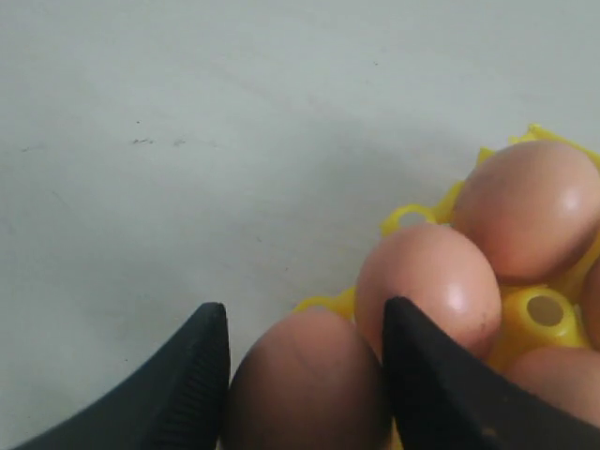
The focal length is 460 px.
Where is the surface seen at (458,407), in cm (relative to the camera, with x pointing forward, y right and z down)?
(6.8, 2.3, 2.9)

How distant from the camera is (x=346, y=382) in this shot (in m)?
0.079

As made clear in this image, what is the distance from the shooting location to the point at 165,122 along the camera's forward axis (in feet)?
0.906

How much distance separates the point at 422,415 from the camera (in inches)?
3.25

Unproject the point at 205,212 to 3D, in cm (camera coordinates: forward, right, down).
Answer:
(23.5, -4.7, 0.3)

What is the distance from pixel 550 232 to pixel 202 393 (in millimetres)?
102

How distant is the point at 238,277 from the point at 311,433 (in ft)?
0.431

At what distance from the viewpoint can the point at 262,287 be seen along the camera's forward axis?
0.679 ft

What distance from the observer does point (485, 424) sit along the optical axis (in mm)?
63

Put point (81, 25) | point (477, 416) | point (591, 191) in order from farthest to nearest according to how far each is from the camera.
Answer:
1. point (81, 25)
2. point (591, 191)
3. point (477, 416)

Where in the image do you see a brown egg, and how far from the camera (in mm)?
[306,384], 89 mm

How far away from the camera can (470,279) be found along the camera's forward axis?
120 mm

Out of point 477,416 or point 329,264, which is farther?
point 329,264

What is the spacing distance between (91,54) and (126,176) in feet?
0.403

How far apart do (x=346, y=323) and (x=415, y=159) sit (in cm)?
14.5

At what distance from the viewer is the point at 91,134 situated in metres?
0.282

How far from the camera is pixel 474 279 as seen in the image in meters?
0.120

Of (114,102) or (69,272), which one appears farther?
(114,102)
